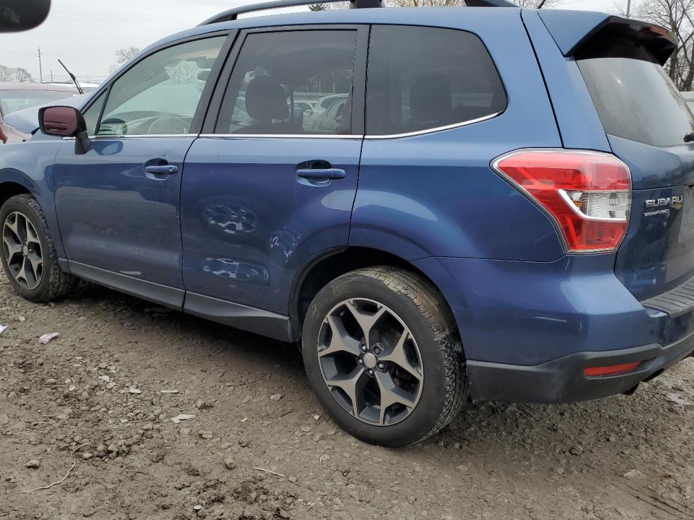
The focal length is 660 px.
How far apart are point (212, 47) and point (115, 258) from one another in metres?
1.36

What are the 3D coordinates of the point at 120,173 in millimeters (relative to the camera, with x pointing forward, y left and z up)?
(3688, 1271, 489)

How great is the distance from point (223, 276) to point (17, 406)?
1.16m

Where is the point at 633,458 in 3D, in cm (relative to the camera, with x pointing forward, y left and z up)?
(290, -123, -85)

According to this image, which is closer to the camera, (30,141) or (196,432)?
(196,432)

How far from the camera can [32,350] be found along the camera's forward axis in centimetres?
390

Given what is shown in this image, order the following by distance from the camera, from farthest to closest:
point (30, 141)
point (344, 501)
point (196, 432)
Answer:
point (30, 141)
point (196, 432)
point (344, 501)

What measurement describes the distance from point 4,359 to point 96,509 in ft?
5.63

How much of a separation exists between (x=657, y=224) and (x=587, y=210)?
38cm

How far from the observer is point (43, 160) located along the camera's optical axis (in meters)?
4.28

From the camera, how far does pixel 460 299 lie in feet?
8.12

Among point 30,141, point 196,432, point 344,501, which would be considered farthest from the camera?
point 30,141

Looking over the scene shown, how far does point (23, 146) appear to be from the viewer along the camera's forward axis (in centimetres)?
454

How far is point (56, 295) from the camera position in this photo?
456 centimetres

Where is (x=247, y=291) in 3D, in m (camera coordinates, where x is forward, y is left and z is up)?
(3.20, 0.48, -0.15)

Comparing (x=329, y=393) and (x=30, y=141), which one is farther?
(x=30, y=141)

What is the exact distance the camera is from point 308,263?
293 cm

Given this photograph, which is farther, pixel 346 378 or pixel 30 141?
pixel 30 141

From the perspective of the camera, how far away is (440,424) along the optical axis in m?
2.69

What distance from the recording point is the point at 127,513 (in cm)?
242

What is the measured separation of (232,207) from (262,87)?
2.00 ft

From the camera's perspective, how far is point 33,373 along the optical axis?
358cm

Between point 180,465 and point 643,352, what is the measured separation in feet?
6.05
